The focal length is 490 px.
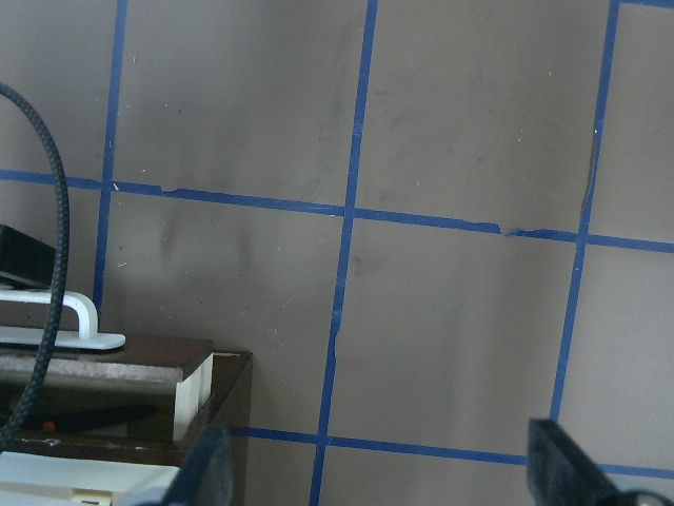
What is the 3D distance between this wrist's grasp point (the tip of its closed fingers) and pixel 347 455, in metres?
0.384

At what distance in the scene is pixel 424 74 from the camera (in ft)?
1.576

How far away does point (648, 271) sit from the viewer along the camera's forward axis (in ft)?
1.636

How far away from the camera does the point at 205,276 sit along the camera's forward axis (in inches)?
19.55

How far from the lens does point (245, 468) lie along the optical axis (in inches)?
19.96

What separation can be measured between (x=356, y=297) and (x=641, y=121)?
33.5 centimetres

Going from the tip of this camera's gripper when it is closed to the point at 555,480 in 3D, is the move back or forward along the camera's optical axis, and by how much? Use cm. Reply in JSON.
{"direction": "back", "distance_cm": 3.4}

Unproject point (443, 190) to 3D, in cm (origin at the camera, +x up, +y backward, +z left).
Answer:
(6.5, -49.0, -10.6)

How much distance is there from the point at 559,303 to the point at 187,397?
37.3 cm

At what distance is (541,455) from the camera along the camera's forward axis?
0.135m

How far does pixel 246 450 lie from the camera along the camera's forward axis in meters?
0.506

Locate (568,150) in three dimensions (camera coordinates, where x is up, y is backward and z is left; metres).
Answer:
(0.105, -0.487, -0.230)

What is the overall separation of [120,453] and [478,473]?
37.5 centimetres

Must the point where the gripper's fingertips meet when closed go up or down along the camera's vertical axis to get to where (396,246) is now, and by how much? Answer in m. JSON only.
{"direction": "up", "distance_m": 0.067}

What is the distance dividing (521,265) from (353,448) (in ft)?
0.846

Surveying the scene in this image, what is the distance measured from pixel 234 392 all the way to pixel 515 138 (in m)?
0.360

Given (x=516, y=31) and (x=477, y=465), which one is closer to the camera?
(x=516, y=31)

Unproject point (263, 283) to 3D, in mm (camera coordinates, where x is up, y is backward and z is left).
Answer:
(-28, -497, 76)

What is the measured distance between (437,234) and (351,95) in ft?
0.534

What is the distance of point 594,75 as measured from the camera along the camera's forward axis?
0.481 meters

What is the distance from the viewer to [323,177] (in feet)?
1.603

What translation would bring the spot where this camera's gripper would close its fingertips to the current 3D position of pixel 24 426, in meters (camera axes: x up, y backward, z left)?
(-0.051, -0.147, 0.210)

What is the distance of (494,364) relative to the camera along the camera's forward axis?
0.505 m
